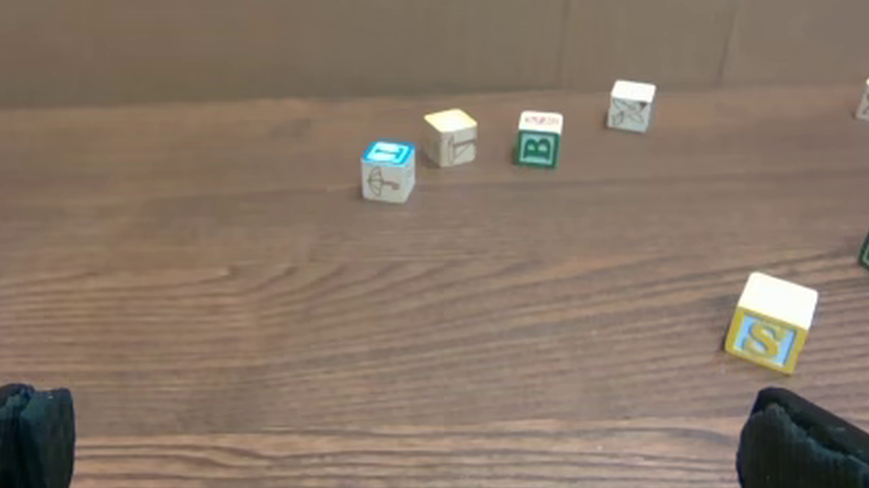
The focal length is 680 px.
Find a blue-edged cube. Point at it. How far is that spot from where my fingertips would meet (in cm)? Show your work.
Where the fingertips would meet: pixel (373, 425), depth ≈ 9.5 cm
Blue-edged cube: pixel (388, 159), depth ≈ 44.9 cm
Ahead = object depth - fingertip depth = 44.9 - 9.5 = 35.4 cm
Right of the fingertips ≈ 0.7 cm
Down from the fingertips ≈ -5.1 cm
Total distance = √(ahead² + right² + down²) = √(35.4² + 0.7² + (-5.1)²) = 35.8 cm
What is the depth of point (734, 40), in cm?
60.4
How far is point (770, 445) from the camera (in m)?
0.09
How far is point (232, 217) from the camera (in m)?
0.45
